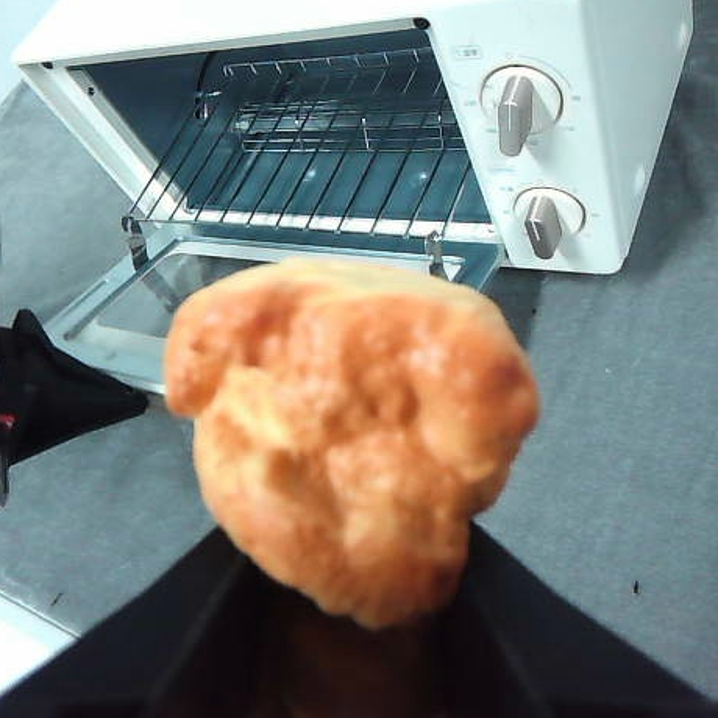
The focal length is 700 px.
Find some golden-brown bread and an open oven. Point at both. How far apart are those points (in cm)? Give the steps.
Golden-brown bread: pixel (355, 439), depth ≈ 8.4 cm
Open oven: pixel (612, 110), depth ≈ 32.3 cm
Offset in the image plane ≈ 16.9 cm
Depth offset = 32.3 - 8.4 = 23.9 cm
Total distance = √(offset in the image plane² + depth offset²) = √(16.9² + 23.9²) = 29.3 cm
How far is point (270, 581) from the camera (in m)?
0.101
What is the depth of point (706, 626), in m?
0.310
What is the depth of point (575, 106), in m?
0.308
